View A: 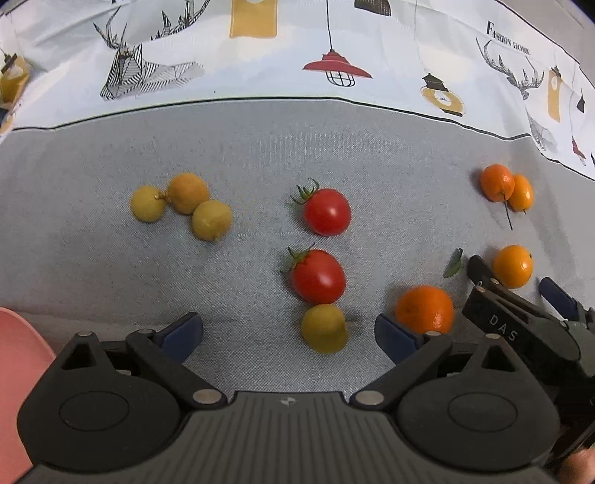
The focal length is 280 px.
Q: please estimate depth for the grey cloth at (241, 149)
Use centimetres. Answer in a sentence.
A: The grey cloth at (241, 149) is at a depth of 21.2 centimeters.
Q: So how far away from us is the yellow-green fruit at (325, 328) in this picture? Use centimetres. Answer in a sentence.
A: The range from the camera to the yellow-green fruit at (325, 328) is 14.8 centimeters.
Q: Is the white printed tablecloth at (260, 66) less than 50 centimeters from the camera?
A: Yes
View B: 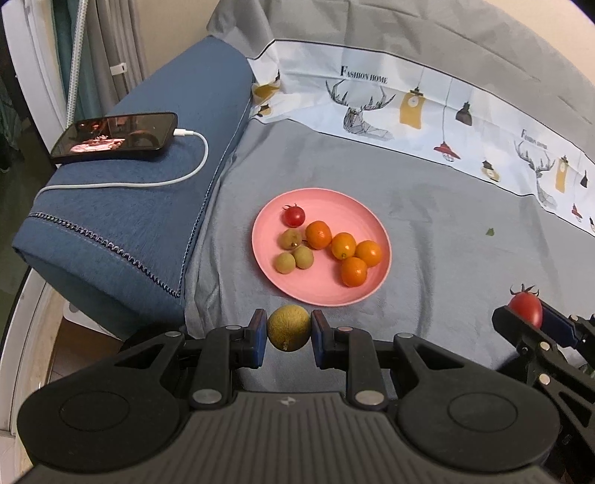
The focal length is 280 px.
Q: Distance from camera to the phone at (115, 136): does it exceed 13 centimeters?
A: Yes
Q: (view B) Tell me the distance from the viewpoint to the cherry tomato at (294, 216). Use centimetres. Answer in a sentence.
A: The distance from the camera to the cherry tomato at (294, 216) is 40.5 centimeters.
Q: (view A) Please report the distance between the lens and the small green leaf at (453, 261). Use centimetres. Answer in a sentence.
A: The scene depth at the small green leaf at (453, 261) is 19.3 centimeters.
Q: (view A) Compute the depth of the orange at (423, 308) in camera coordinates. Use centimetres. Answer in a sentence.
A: The camera is separated from the orange at (423, 308) by 14.8 centimeters.
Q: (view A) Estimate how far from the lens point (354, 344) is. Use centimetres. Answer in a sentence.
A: Point (354, 344) appears at a camera distance of 16.3 centimeters.
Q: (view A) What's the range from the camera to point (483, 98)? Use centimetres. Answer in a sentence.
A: Looking through the camera, point (483, 98) is about 28.6 centimeters away.
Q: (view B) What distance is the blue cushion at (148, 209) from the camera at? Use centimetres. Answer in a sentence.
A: The distance between the lens and the blue cushion at (148, 209) is 25.3 centimeters.
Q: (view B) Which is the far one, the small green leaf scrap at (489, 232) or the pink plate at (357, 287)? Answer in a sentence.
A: Of the small green leaf scrap at (489, 232) and the pink plate at (357, 287), the one with the larger depth is the small green leaf scrap.
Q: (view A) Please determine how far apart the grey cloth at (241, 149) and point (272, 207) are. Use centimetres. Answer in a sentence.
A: Between the grey cloth at (241, 149) and point (272, 207), the distance is 6.0 centimeters.
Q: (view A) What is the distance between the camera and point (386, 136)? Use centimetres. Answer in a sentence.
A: The range from the camera to point (386, 136) is 23.5 centimeters.
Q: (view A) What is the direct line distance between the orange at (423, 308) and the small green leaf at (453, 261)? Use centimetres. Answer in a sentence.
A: The real-world distance between the orange at (423, 308) and the small green leaf at (453, 261) is approximately 7.2 centimeters.
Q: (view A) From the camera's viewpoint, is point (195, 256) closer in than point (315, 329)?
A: No
